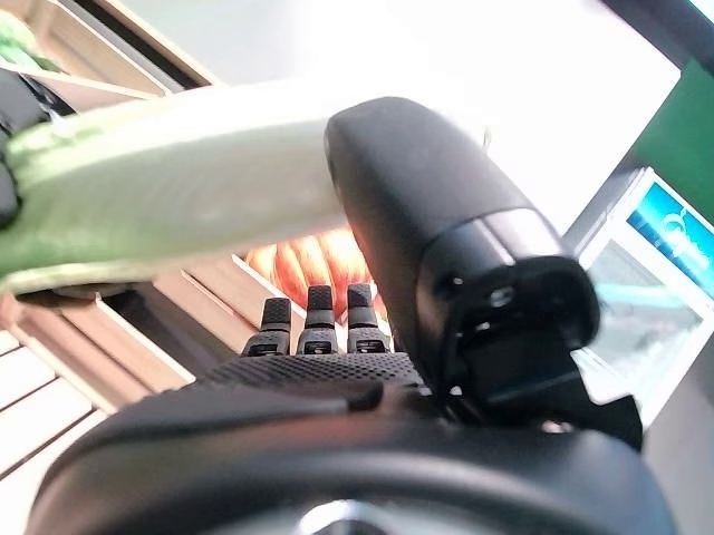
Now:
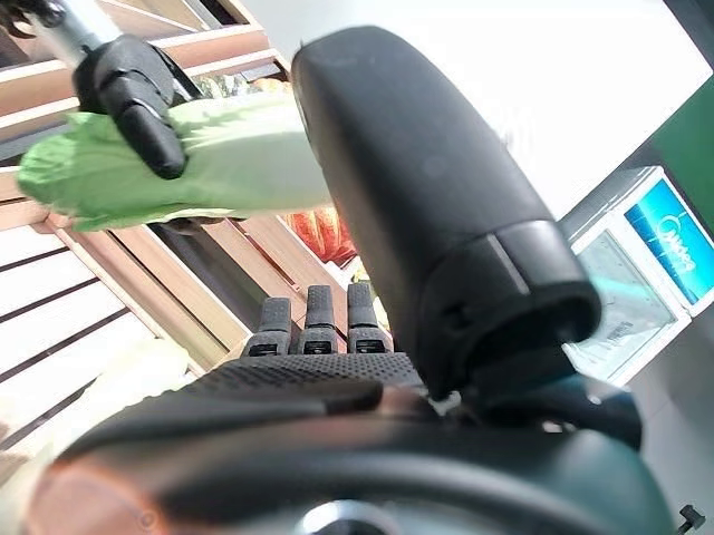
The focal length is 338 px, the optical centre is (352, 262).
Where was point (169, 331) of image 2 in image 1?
hidden
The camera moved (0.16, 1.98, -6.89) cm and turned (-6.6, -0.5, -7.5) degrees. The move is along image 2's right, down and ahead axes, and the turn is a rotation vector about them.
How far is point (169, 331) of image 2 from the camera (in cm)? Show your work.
Same point in image 1: hidden, so can't triangulate
Depth ≈ 47.9 cm
